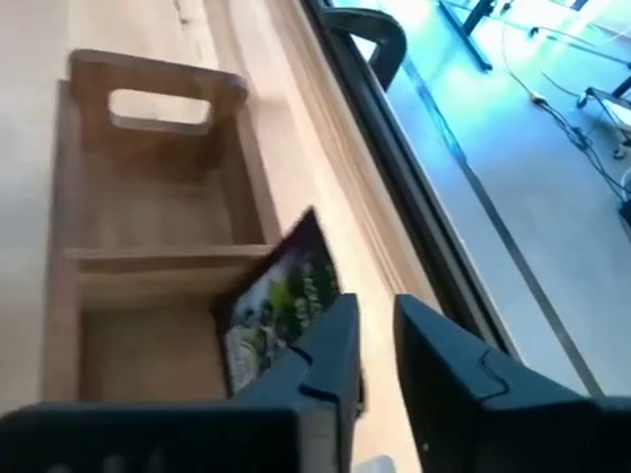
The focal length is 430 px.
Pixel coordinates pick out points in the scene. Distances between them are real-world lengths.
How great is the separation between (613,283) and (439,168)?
3.368ft

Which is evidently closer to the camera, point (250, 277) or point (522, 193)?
point (250, 277)

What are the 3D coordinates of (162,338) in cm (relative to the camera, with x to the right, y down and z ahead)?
(-6.1, 4.1, 17.4)

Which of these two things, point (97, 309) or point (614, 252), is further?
point (614, 252)

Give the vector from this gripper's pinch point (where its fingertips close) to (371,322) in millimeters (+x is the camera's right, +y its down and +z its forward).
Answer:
(12, 26, 114)

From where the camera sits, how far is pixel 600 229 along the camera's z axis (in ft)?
7.23

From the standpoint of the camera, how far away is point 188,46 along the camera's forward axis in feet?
0.99

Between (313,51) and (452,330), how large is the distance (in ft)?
1.08

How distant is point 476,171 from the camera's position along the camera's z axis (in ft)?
6.82

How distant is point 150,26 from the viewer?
0.30 metres

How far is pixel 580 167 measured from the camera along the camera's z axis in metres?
2.51

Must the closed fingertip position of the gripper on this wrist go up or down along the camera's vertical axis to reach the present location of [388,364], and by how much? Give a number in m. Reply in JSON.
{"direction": "down", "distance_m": 0.045}

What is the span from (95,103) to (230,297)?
0.10 metres

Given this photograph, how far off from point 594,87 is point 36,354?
391.5 centimetres

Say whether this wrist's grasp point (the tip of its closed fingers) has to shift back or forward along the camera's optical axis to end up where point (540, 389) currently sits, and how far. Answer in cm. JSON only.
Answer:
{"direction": "back", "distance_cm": 5.1}

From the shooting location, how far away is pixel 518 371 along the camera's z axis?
2.49 inches

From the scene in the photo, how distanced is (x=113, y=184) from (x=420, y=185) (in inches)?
7.17

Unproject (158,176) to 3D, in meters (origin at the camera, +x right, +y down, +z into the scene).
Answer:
(-0.078, -0.030, 0.219)

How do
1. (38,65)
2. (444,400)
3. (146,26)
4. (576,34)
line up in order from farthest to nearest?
1. (576,34)
2. (146,26)
3. (38,65)
4. (444,400)

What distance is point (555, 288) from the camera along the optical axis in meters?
1.80

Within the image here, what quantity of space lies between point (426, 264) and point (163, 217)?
0.15 m

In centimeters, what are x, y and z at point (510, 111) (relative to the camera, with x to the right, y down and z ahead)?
(122.9, -78.9, 259.4)

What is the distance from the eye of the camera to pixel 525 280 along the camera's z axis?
5.750ft

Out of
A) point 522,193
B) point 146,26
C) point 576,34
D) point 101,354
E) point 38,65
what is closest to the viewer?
point 101,354

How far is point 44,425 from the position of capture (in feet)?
0.12

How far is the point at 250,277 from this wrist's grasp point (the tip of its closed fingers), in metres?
0.07
